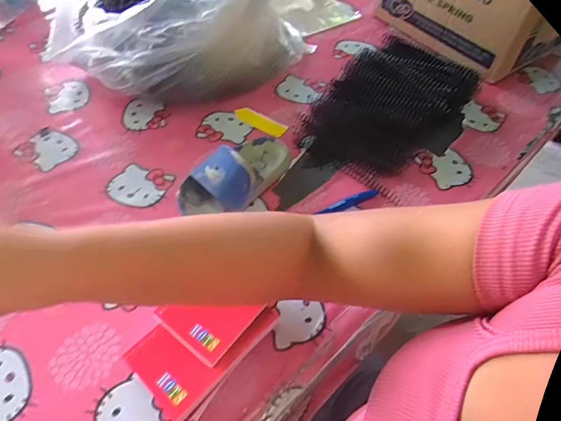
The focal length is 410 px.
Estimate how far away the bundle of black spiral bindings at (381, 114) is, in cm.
62.2
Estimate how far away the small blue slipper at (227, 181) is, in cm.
54.3
